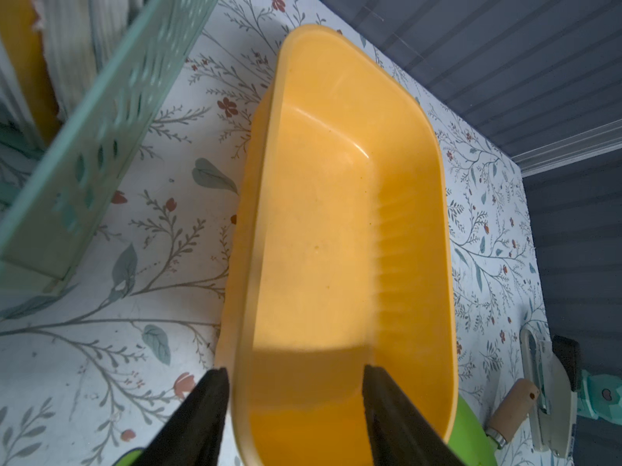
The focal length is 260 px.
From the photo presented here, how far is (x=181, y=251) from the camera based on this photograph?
0.152 metres

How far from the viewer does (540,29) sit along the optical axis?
351 millimetres

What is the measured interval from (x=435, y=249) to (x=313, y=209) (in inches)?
4.05

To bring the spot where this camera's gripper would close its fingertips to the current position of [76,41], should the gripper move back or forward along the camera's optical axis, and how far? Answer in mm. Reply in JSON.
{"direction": "back", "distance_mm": 22}

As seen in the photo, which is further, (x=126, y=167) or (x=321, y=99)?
(x=321, y=99)

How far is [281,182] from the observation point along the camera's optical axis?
0.202 metres

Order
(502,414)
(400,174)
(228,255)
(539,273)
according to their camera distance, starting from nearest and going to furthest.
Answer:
(228,255) < (400,174) < (502,414) < (539,273)

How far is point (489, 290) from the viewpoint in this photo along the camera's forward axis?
40.0 cm

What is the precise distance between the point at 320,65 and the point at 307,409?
0.745 feet

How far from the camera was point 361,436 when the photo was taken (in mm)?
176

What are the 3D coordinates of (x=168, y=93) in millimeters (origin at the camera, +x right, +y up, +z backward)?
(-93, 85, -163)

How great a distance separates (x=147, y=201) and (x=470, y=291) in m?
0.386

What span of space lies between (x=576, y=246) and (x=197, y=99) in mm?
730

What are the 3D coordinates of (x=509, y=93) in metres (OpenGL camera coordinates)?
(0.321, 0.214, -0.451)

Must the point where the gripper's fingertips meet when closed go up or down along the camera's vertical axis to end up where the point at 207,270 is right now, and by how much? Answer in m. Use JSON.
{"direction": "up", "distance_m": 0.028}

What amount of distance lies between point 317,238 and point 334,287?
40 millimetres

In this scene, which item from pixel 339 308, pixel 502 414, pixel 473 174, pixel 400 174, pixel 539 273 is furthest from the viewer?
pixel 539 273

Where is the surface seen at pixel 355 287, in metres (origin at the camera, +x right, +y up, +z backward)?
(0.038, -0.044, -0.231)

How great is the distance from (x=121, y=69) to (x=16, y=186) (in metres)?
0.093

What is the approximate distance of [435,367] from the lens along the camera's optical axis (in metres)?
0.199

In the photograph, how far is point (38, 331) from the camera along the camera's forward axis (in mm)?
108

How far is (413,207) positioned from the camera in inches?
9.48

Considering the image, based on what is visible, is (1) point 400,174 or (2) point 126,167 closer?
(2) point 126,167

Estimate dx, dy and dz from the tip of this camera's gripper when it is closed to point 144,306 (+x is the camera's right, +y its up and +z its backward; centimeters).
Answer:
(-8.3, 1.3, -4.0)

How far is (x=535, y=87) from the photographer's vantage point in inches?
17.37

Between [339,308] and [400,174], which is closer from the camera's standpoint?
[339,308]

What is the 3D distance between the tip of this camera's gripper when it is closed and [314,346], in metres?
0.104
